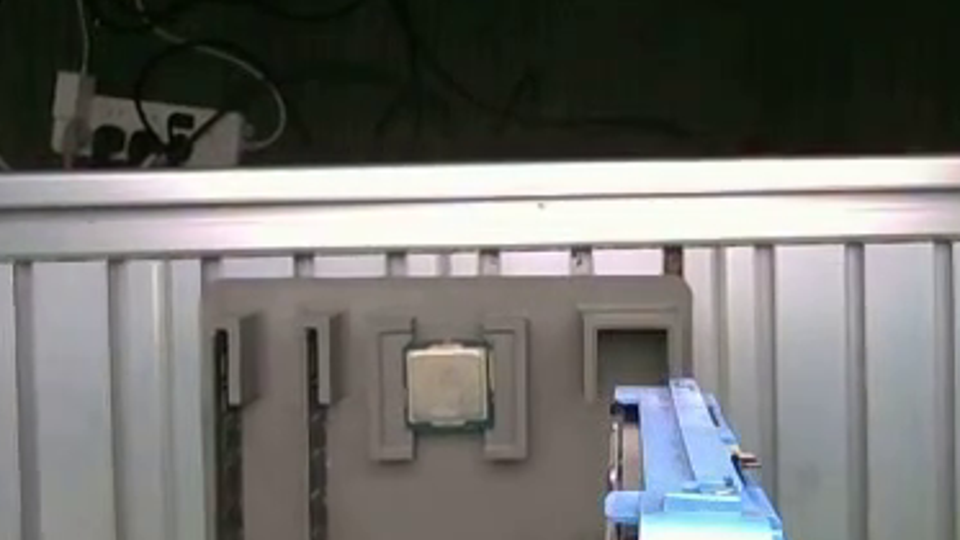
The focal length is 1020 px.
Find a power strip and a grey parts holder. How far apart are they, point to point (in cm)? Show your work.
Power strip: at (111, 135), depth ≈ 124.5 cm
Grey parts holder: at (407, 430), depth ≈ 42.3 cm
Gap across the image ≈ 57.4 cm
Depth gap = 124.5 - 42.3 = 82.2 cm
Total distance = √(gap across the image² + depth gap²) = √(57.4² + 82.2²) = 100.3 cm
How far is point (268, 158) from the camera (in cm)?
127.1
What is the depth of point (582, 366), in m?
0.43
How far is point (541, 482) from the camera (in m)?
0.43
